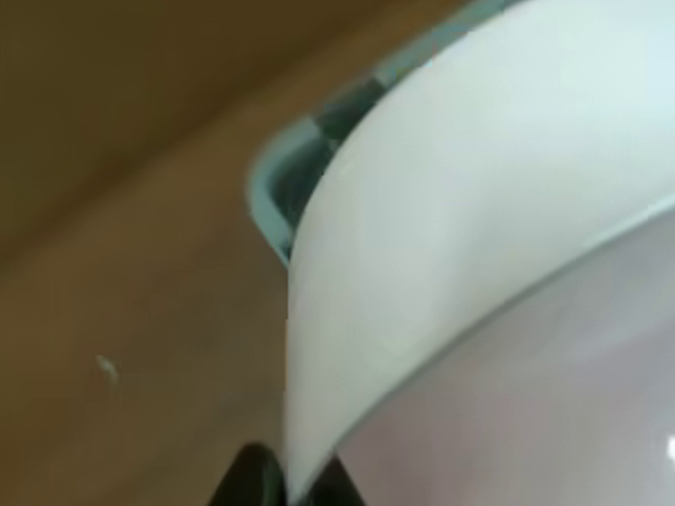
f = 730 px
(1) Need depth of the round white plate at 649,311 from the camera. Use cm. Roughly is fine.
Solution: Roughly 15 cm.
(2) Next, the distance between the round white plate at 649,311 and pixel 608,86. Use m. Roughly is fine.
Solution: About 0.08 m.
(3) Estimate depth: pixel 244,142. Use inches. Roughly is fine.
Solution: 16 in from the camera.
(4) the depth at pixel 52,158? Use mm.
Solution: Around 387 mm.
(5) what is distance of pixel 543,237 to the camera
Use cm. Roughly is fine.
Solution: Roughly 7 cm from the viewpoint.
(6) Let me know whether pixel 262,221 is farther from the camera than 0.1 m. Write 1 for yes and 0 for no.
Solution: 1
